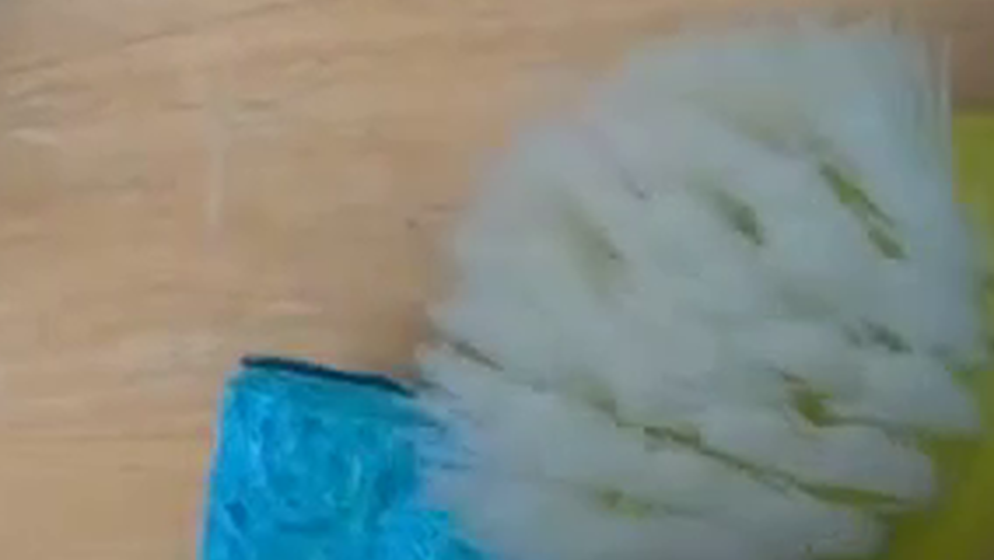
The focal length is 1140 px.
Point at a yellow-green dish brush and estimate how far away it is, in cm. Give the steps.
Pixel: (736, 358)
Endpoints: (468, 533), (989, 559)
Apparent span = √((989 − 468)² + (559 − 533)²) = 522 px
Real span ≈ 4.3 cm
Distance from the camera = focal length × real span ÷ apparent span = 1140 × 4.3 ÷ 522 = 9.4 cm
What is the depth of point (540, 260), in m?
0.094
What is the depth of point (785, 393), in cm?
8.8
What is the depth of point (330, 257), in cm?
12.4
